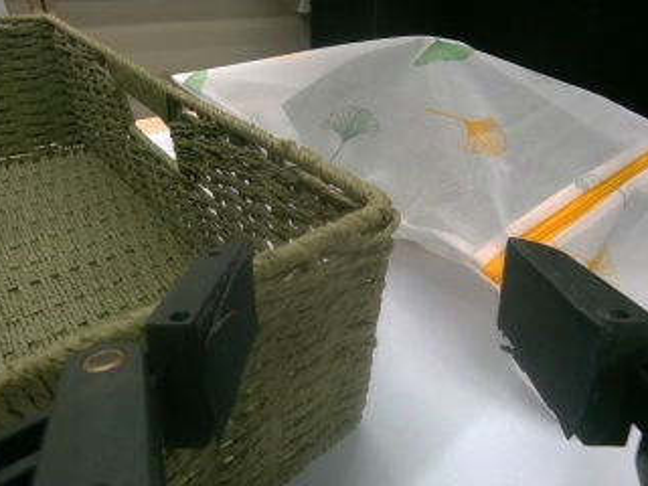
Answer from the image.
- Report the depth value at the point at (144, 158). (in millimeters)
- 304 millimeters.
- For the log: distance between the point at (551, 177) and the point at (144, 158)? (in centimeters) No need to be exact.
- 27 centimeters.
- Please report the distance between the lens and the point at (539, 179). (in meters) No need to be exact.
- 0.28 meters.
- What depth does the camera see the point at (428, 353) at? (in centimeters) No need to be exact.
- 25 centimeters.
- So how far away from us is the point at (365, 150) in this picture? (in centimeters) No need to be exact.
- 35 centimeters.
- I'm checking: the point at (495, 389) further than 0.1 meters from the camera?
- Yes.
